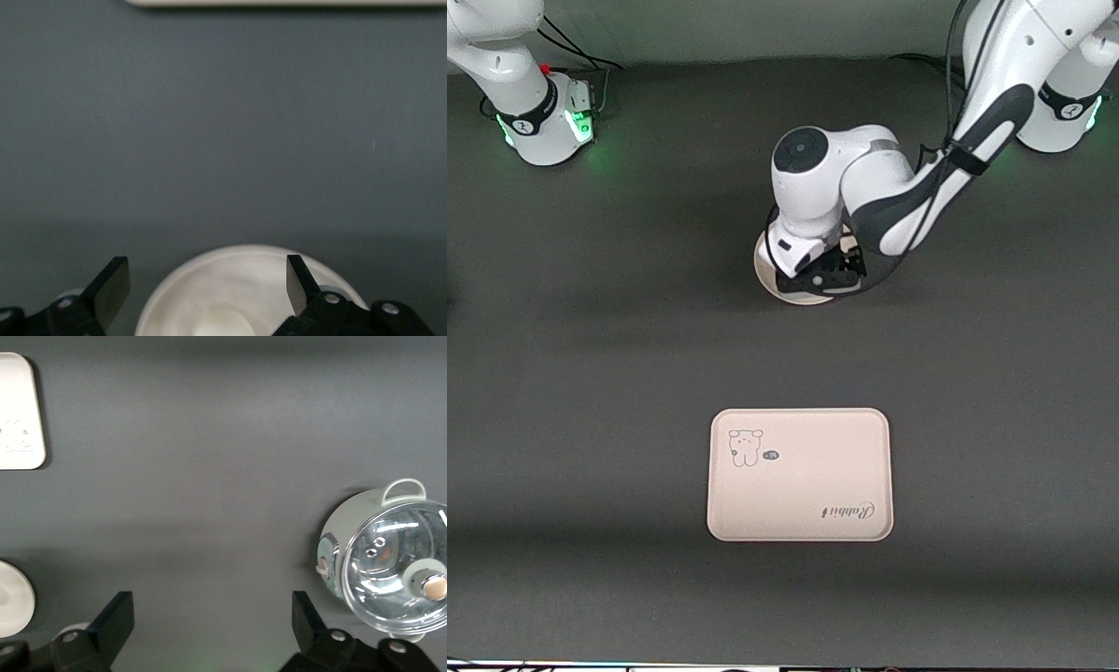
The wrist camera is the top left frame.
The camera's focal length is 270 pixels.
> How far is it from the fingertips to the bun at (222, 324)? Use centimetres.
That's about 10.2 centimetres.
